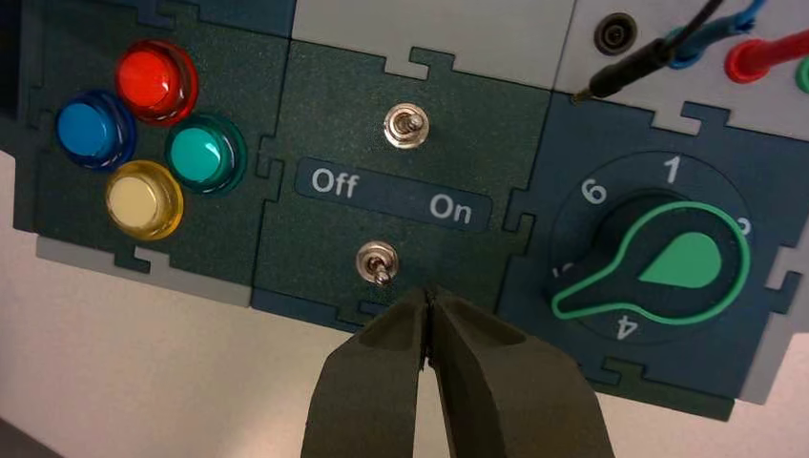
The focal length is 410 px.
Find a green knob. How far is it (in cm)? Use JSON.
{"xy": [669, 267], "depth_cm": 13.2}
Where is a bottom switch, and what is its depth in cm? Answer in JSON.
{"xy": [377, 261], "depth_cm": 16.3}
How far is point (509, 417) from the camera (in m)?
0.070
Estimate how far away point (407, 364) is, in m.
0.081
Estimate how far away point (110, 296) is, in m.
0.260
